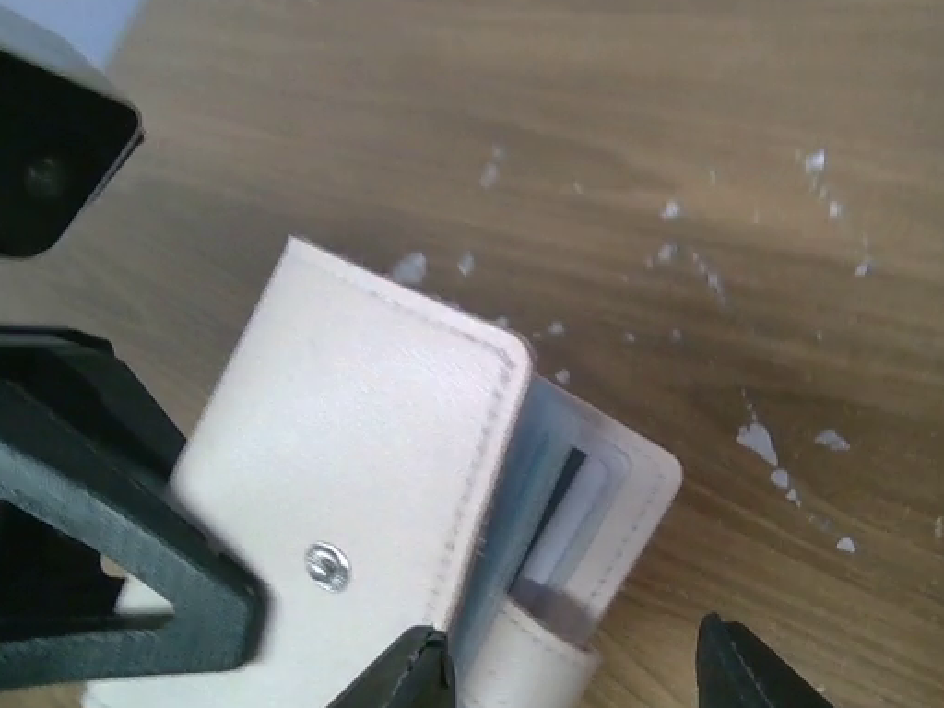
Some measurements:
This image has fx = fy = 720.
Query: Find: distance between gripper tips and the card holder at pixel [382, 460]. Answer in a sentence.
Result: The Euclidean distance from the gripper fingertips to the card holder at pixel [382, 460] is 5 cm.
